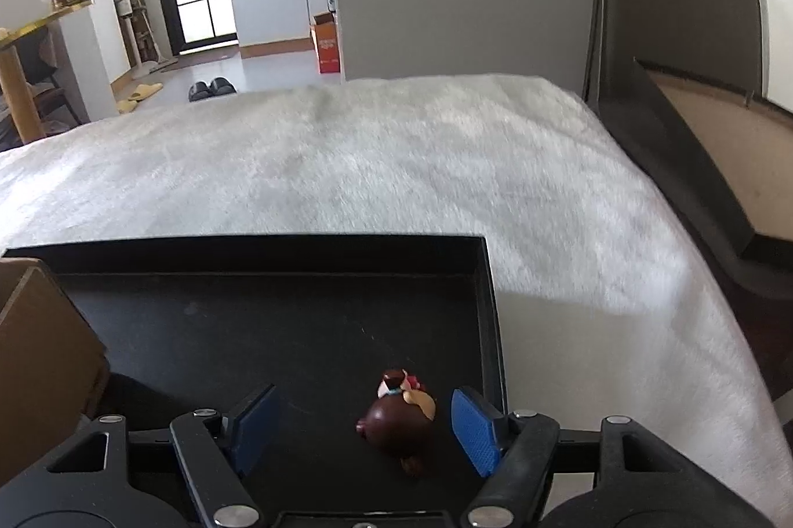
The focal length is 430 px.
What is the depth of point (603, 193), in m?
0.34
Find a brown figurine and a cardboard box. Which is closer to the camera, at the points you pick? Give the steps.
Brown figurine: at (396, 423), depth ≈ 18.2 cm
Cardboard box: at (325, 28), depth ≈ 177.9 cm
Compare the depths: 18.2 < 177.9
Closer to the camera: brown figurine
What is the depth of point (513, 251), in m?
0.30
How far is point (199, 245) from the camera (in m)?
0.28
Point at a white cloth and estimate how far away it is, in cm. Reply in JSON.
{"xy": [615, 316], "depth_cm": 24.5}
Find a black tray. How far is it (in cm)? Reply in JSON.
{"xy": [200, 321], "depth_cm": 26.5}
